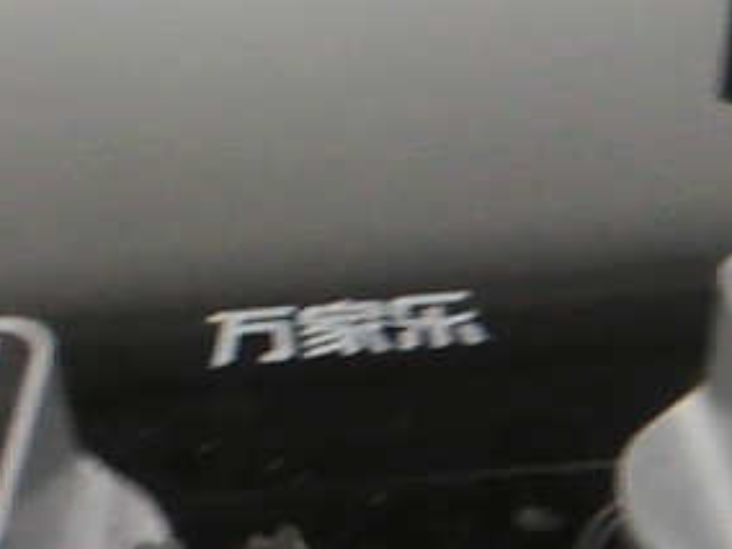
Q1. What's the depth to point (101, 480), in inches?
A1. ~6.4 inches

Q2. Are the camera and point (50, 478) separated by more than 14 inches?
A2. no

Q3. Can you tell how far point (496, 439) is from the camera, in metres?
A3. ~0.200 metres

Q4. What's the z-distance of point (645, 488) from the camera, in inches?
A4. ~6.3 inches

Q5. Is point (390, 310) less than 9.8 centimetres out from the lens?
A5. no

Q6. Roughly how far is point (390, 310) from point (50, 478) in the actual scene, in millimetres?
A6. ~94 millimetres

